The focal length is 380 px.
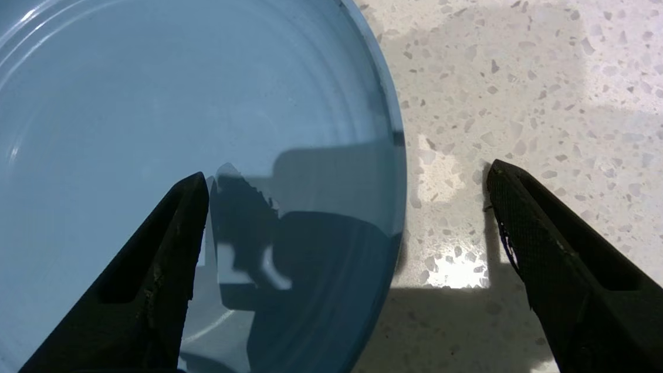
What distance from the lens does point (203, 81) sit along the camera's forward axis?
0.153 metres

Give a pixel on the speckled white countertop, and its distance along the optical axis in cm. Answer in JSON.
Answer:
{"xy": [534, 72], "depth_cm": 14.6}

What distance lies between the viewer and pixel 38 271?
0.479ft

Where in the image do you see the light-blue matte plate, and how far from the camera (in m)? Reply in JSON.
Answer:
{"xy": [123, 101], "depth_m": 0.155}

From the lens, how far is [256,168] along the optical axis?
147 mm

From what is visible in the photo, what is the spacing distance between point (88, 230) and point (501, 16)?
0.184 metres

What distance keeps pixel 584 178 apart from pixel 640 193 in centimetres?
1.8

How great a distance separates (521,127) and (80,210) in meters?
0.175

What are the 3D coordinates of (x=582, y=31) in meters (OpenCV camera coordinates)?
(0.093, -0.057, 0.145)

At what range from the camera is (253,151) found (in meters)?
0.148

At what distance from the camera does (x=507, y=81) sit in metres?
0.147

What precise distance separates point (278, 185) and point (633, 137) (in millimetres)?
129

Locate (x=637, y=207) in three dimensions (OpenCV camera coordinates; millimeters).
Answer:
(106, 8, 133)

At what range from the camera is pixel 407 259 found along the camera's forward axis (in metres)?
0.142

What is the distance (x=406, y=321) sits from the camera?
0.454ft

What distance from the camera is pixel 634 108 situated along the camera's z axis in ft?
0.456
